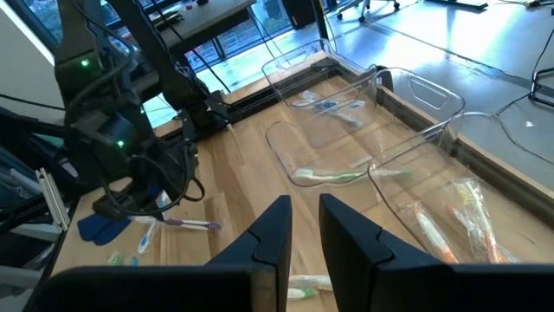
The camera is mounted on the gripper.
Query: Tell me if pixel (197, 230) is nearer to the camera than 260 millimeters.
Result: No.
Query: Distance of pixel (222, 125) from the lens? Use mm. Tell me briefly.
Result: Pixel (222, 125) appears at a camera distance of 703 millimeters.
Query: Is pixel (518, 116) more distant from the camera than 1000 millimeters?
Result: Yes.
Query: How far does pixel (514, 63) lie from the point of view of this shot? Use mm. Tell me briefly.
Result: From where the picture was taken, pixel (514, 63) is about 1864 millimeters away.
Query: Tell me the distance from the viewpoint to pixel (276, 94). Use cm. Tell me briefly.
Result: The range from the camera to pixel (276, 94) is 72.8 centimeters.
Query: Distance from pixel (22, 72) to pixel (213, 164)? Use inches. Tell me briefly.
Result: The segment joining pixel (213, 164) and pixel (22, 72) has a length of 133.8 inches.
